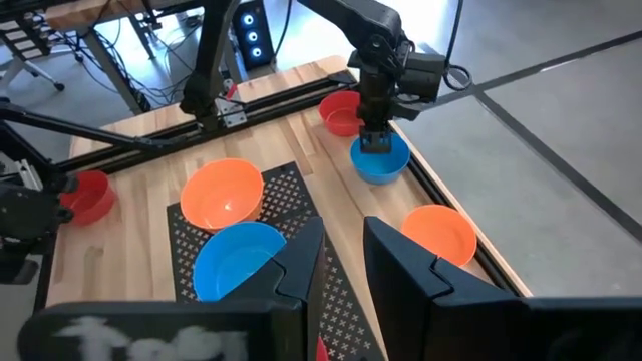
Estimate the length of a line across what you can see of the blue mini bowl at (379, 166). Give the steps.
True size ≈ 11.6 cm
Edge pixels: (352, 163), (410, 156)
Size in pixels = √((410 − 352)² + (163 − 156)²) = 58 px
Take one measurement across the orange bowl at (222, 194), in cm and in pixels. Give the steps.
True size ≈ 11.6 cm
Edge pixels: (181, 205), (263, 183)
Size in pixels = √((263 − 181)² + (205 − 183)²) = 85 px
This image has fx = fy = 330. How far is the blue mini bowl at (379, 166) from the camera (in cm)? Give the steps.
Depth = focal length × true size / size in pixels = 330 × 11.6 / 58 = 66.0 cm
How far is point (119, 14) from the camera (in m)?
1.426
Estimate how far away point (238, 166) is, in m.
0.486
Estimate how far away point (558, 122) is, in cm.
183.7
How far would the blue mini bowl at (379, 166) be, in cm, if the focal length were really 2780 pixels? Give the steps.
Depth = focal length × true size / size in pixels = 2780 × 11.6 / 58 = 556.0 cm
